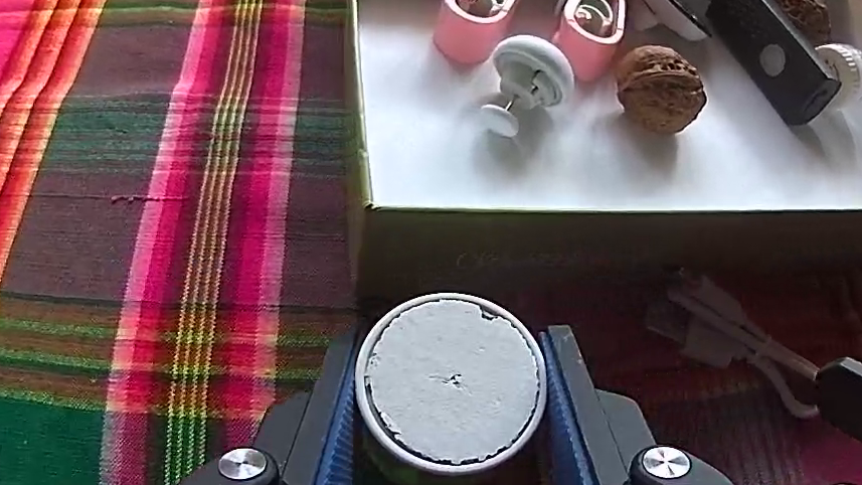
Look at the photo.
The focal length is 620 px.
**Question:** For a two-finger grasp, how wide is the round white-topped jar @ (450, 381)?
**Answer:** 3.4 cm

